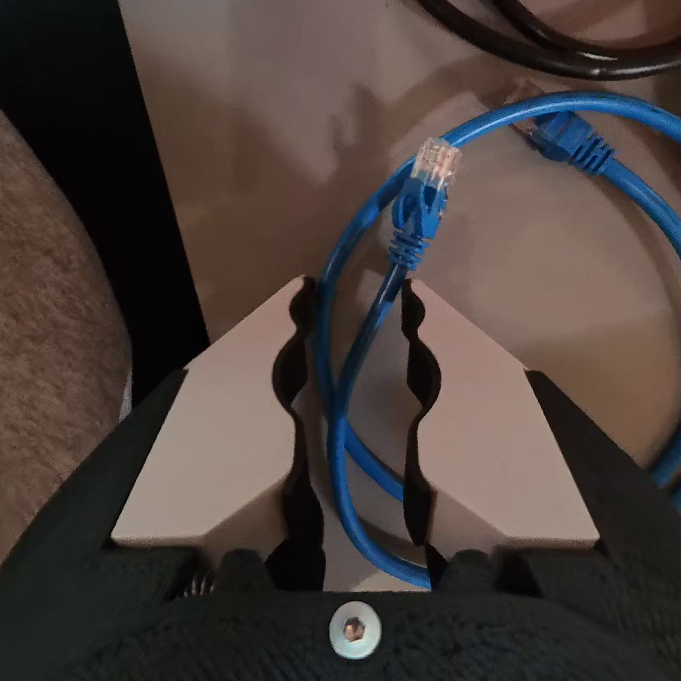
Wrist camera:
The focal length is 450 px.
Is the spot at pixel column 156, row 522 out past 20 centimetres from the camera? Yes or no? no
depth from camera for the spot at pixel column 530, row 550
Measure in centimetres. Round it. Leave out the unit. 6
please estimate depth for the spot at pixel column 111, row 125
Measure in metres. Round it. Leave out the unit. 0.20
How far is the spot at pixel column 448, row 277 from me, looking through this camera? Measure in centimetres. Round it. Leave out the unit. 16
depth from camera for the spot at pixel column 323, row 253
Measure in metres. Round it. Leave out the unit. 0.16
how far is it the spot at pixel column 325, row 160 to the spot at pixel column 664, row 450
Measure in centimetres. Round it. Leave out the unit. 17
